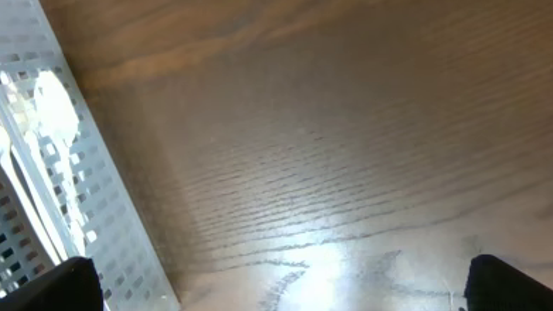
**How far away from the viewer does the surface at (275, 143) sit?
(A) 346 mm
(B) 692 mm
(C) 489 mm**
(A)

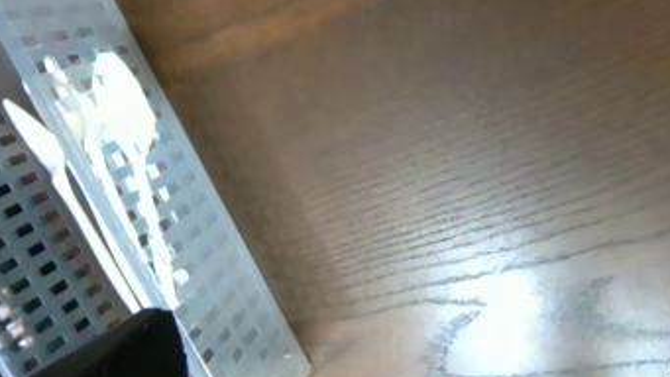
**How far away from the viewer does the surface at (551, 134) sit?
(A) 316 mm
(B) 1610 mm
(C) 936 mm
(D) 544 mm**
(A)

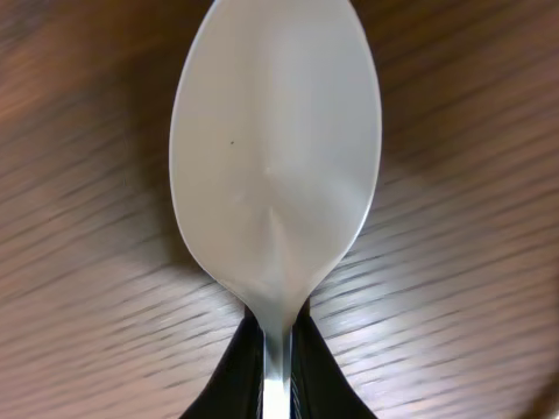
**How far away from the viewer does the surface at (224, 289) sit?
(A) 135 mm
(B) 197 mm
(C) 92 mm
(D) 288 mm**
(C)

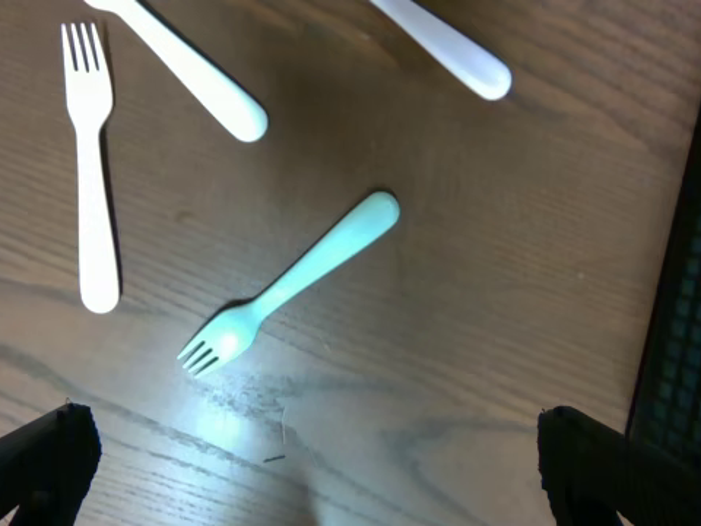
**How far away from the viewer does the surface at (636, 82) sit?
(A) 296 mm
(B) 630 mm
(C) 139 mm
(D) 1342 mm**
(A)

